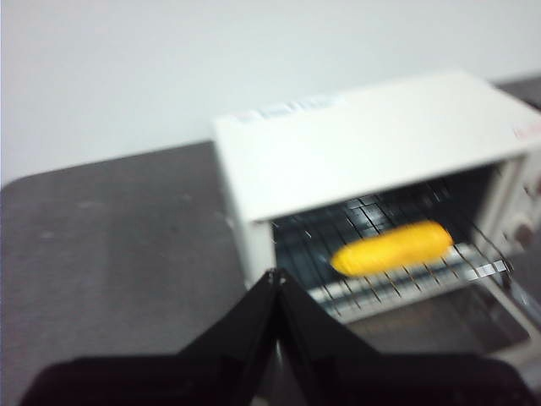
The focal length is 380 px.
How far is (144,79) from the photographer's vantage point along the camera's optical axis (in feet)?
2.39

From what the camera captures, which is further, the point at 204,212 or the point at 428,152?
the point at 204,212

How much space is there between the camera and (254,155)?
40.8 cm

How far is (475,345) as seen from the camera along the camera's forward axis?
433 mm

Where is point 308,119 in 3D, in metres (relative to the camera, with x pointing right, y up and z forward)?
(0.038, 0.100, 0.456)

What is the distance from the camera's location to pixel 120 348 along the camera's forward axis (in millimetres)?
471

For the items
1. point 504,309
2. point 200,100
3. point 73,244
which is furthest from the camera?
point 200,100

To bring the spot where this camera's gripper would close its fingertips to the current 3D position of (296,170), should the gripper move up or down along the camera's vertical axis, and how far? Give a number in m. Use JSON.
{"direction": "up", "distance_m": 0.063}

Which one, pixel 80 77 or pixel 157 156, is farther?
pixel 157 156

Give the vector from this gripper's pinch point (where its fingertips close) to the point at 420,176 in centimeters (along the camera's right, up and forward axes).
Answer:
(13.2, 5.5, 23.2)

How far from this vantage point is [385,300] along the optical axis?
0.48 meters

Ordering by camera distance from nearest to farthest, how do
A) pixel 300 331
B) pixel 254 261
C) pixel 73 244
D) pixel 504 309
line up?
1. pixel 300 331
2. pixel 254 261
3. pixel 504 309
4. pixel 73 244

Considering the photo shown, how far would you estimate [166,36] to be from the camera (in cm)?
69.3

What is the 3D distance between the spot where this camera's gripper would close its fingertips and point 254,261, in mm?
245

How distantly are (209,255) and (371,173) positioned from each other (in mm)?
306

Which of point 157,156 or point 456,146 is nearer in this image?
point 456,146

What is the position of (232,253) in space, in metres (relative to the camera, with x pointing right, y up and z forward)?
(-0.066, -0.075, 0.575)

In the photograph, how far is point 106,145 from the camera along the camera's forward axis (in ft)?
2.60

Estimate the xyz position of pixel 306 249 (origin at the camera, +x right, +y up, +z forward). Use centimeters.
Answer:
(4.1, -6.4, 52.6)

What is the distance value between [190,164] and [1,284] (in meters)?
0.37

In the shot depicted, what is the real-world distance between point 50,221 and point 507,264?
2.361 feet

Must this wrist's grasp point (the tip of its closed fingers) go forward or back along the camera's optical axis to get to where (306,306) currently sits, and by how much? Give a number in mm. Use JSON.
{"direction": "back", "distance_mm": 24}

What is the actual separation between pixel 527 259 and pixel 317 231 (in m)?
0.28

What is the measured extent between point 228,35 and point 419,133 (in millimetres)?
458

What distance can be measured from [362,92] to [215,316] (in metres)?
0.34

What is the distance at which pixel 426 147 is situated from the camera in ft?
1.26

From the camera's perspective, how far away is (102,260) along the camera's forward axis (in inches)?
23.09
